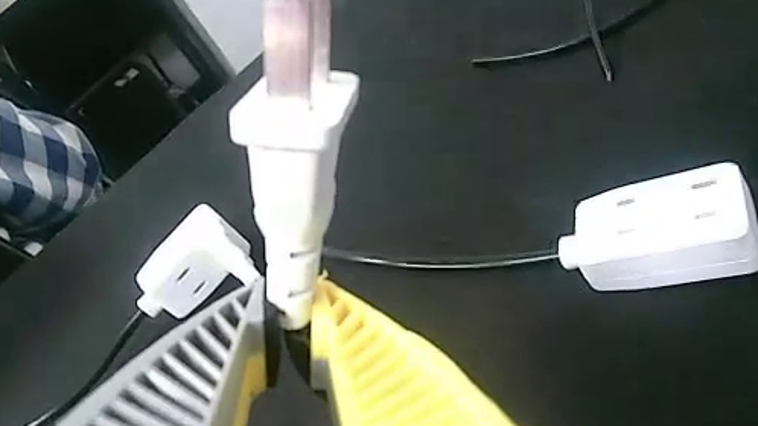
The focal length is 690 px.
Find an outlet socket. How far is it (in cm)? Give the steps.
Location: (194, 270)
Opposite edges: (152, 316), (236, 233)
Size in pixels = √((236 - 152)² + (316 - 233)²) = 118 px
Actual size ≈ 5.4 cm
Depth = focal length × actual size / size in pixels = 690 × 5.4 / 118 = 31.6 cm
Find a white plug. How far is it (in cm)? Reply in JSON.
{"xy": [293, 166], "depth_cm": 10.6}
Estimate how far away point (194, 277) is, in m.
0.313
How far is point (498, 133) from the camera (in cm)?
31.3
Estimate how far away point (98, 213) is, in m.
0.439
